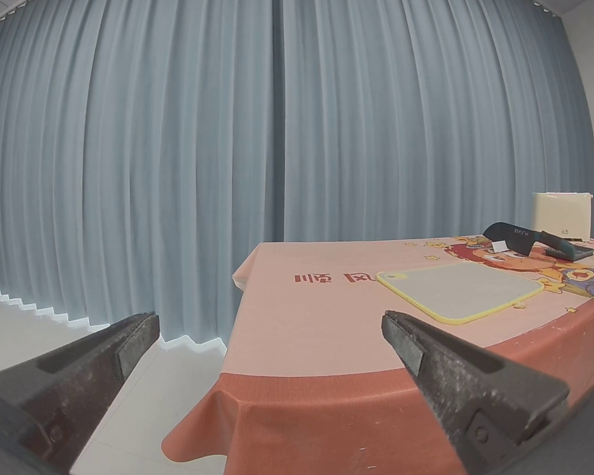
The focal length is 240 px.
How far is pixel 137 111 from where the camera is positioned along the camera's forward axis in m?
1.020

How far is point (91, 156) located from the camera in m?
1.036

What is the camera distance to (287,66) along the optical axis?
103.1 cm

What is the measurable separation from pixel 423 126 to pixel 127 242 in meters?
1.783

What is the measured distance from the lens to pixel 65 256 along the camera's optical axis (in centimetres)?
112.8

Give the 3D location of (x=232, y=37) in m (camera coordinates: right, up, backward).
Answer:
(-0.319, 1.068, -0.980)

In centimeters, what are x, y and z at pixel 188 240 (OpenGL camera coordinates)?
(-56.6, -2.8, -118.7)

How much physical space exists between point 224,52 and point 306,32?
47.1 centimetres

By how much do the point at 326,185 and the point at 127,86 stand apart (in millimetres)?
1267

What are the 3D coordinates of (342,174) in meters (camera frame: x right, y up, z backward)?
(0.235, 0.316, -1.195)

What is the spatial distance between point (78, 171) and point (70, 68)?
29.55 inches

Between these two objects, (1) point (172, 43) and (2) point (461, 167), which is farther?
(2) point (461, 167)

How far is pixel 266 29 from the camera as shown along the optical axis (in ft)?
3.260

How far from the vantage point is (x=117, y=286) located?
3.956 feet

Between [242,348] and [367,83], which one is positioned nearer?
[242,348]

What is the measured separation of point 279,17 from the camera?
3.288 feet

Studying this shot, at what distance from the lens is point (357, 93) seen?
1.117 metres

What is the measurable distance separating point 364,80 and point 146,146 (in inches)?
49.26

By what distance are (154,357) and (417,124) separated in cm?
196.2

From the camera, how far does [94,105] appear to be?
97.4 centimetres
